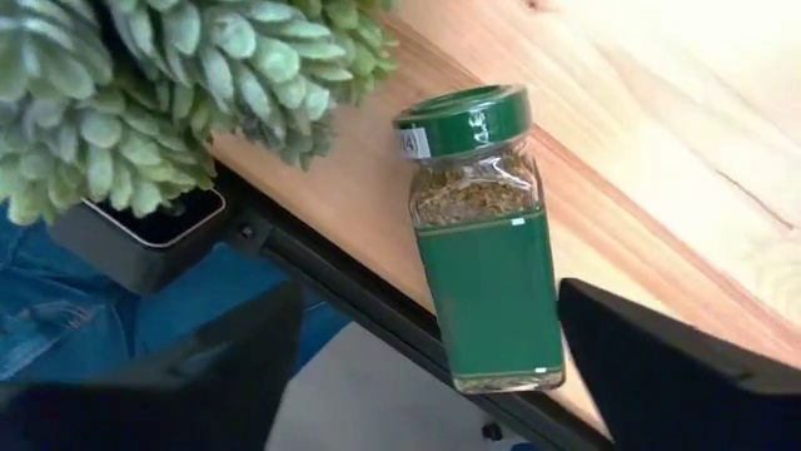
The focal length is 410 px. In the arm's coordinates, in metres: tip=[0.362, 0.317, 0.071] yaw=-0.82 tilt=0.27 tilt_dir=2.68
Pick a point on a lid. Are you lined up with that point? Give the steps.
Lid: at (463, 120)
Where the gripper would land: (449, 253)
Gap right in the picture ≈ 0.001 m
Gap up in the picture ≈ 0.042 m
Picture right, in the arm's axes = (cos(yaw), sin(yaw)) = (cos(-0.82), sin(-0.82)) = (0.682, -0.731)
Picture up, in the arm's axes = (-sin(yaw), cos(yaw)) = (0.731, 0.682)
Move = gap right × picture right + gap up × picture up = 0.001 × (0.682, -0.731) + 0.042 × (0.731, 0.682) = (0.031, 0.028) m
New position = tip + move = (0.362, 0.317) + (0.031, 0.028) = (0.393, 0.345) m
Length of the move = √(0.031² + 0.028²) = 0.042 m
Lined up (within 0.02 m)? 0.042 ≥ 0.02, so no
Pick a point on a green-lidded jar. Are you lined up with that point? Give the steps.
Green-lidded jar: at (477, 202)
Where the gripper would land: (449, 253)
Gap right in the picture ≈ 0.007 m
Gap up in the picture ≈ 0.018 m
Picture right, in the arm's axes = (cos(yaw), sin(yaw)) = (cos(-0.82), sin(-0.82)) = (0.682, -0.731)
Picture up, in the arm's axes = (-sin(yaw), cos(yaw)) = (0.731, 0.682)
Move = gap right × picture right + gap up × picture up = 0.007 × (0.682, -0.731) + 0.018 × (0.731, 0.682) = (0.018, 0.007) m
New position = tip + move = (0.362, 0.317) + (0.018, 0.007) = (0.380, 0.324) m
Length of the move = √(0.018² + 0.007²) = 0.019 m
Lined up (within 0.02 m)? 0.019 < 0.02, so yes
